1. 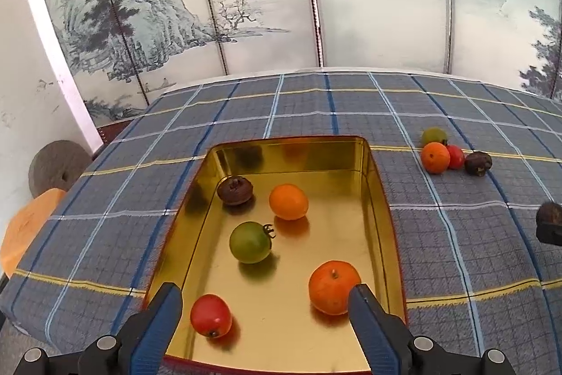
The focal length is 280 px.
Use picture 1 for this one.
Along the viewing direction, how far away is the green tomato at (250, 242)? 0.23 m.
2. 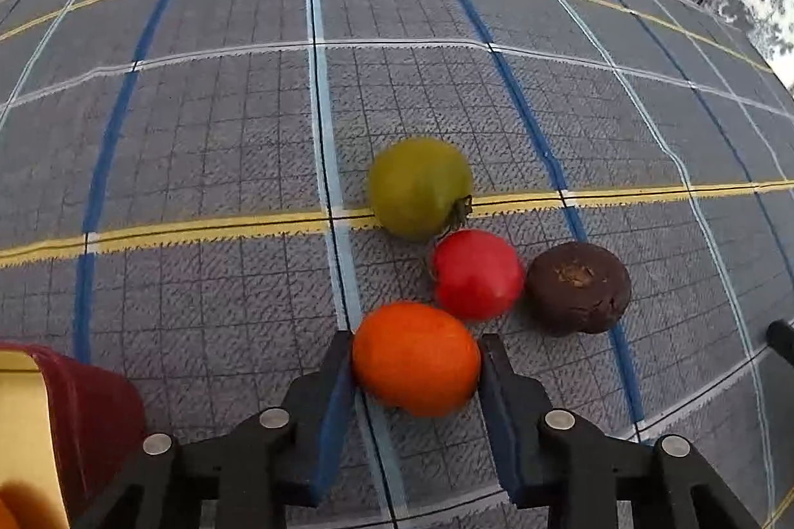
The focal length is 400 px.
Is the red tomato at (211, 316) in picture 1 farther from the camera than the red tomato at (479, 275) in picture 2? Yes.
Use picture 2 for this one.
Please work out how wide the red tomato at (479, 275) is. 0.03 m.
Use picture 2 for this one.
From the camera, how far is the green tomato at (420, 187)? 0.13 m.
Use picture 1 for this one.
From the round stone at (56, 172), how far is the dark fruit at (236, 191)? 1.51 m.
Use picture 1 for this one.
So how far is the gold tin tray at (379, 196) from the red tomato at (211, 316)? 0.17 m.
